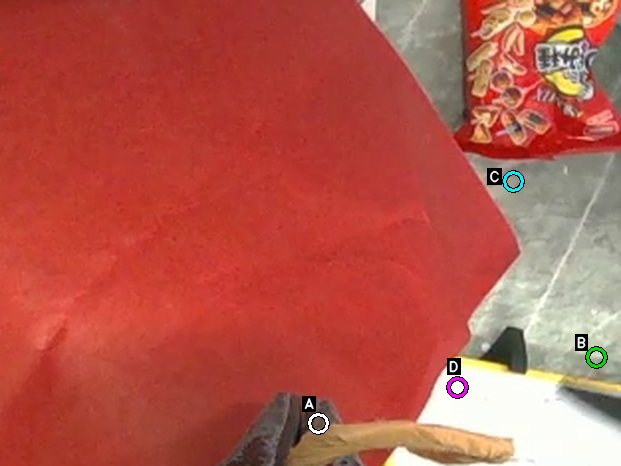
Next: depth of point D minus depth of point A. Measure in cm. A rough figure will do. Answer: 34 cm.
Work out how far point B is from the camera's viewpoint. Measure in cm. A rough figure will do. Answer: 56 cm.
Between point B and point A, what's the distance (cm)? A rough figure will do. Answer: 49 cm.
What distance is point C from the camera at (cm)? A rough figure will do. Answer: 51 cm.
